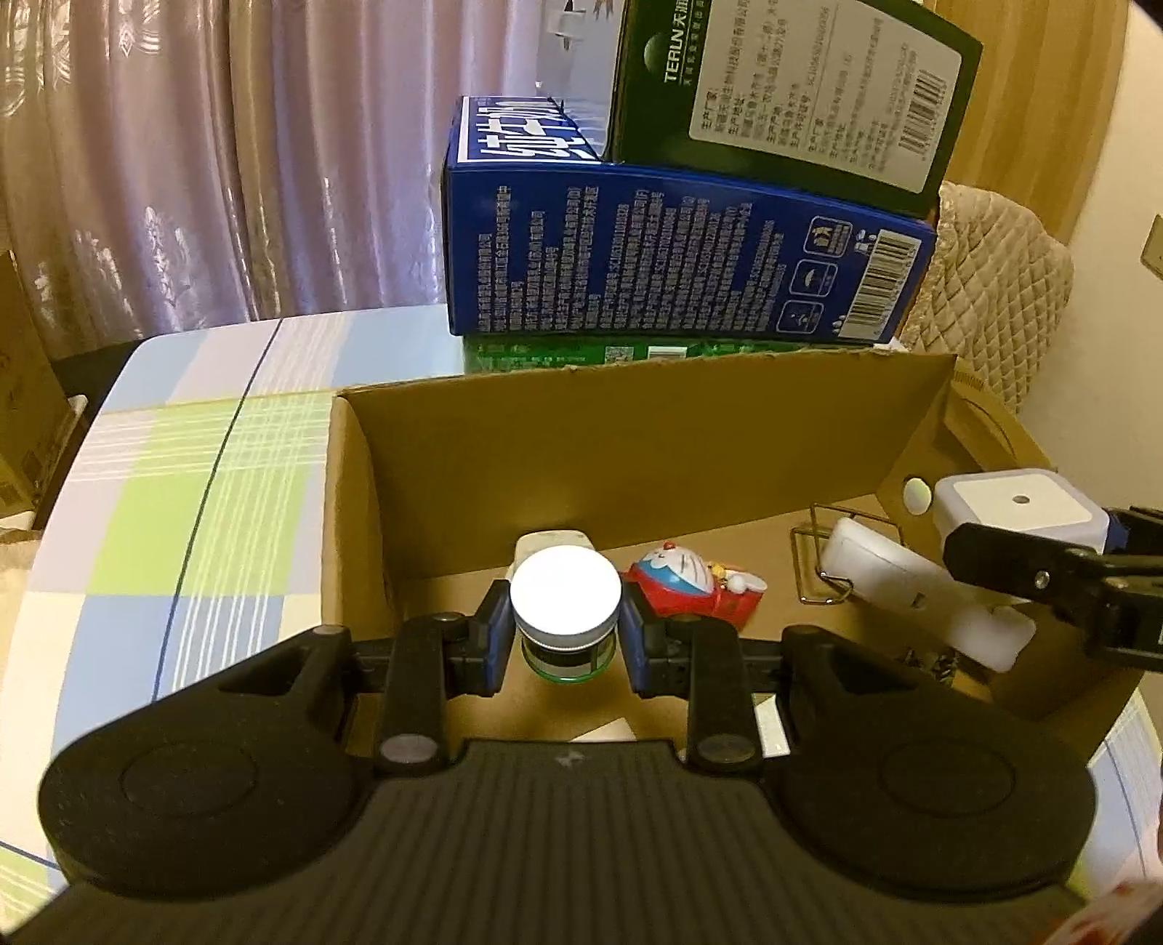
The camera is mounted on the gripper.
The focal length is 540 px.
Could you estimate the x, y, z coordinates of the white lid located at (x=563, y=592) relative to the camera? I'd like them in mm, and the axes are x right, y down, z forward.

-1, 34, 141

